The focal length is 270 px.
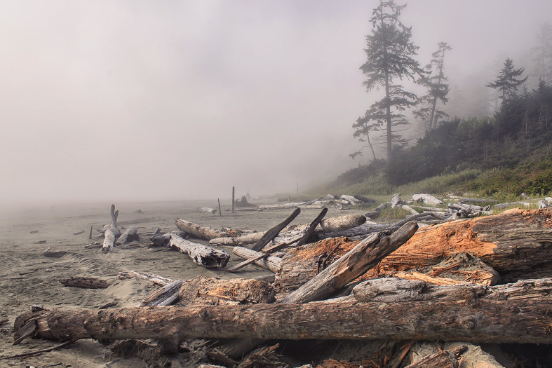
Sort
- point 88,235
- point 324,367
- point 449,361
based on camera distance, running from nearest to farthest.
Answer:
point 449,361
point 324,367
point 88,235

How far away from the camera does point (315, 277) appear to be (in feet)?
12.8

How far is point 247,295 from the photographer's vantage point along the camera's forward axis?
13.9 ft

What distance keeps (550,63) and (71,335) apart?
9455 cm

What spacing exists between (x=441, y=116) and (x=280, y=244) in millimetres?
41799

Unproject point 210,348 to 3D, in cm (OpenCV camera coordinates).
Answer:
(-91, 230, 392)

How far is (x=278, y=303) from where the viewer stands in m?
3.49

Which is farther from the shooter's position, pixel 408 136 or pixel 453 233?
pixel 408 136

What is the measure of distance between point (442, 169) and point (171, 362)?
25436mm

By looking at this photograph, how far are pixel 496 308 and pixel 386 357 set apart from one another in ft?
4.15

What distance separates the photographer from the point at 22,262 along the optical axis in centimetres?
892

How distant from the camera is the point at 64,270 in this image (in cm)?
802

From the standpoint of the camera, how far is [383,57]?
107ft

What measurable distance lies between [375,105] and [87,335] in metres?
34.7

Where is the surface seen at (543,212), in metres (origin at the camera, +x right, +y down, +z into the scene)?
(3.37, 0.35, 3.16)

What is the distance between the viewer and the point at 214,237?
36.8ft

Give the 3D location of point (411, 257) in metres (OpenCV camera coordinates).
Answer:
(2.08, 1.12, 4.01)

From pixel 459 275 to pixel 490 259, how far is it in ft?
1.59

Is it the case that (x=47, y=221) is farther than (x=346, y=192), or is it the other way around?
(x=346, y=192)

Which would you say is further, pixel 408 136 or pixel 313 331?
pixel 408 136

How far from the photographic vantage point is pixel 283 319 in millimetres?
3315

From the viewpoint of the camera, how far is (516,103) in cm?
2246

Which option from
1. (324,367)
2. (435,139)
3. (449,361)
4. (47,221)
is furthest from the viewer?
(435,139)
